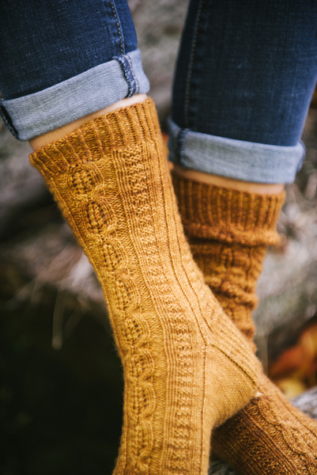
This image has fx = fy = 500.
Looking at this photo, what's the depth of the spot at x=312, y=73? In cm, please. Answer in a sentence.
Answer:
The z-distance from the camera to the spot at x=312, y=73 is 46 cm.
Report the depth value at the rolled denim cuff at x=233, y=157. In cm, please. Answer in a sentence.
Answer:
In this image, the depth of the rolled denim cuff at x=233, y=157 is roughly 47 cm.
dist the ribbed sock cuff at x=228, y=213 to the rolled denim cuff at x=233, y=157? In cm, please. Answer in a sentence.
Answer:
The actual distance between the ribbed sock cuff at x=228, y=213 and the rolled denim cuff at x=233, y=157 is close to 5 cm.
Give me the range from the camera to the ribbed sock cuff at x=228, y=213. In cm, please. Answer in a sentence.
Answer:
The ribbed sock cuff at x=228, y=213 sits 48 cm from the camera.
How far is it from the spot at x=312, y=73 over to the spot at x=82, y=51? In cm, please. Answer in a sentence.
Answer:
The spot at x=312, y=73 and the spot at x=82, y=51 are 21 cm apart.
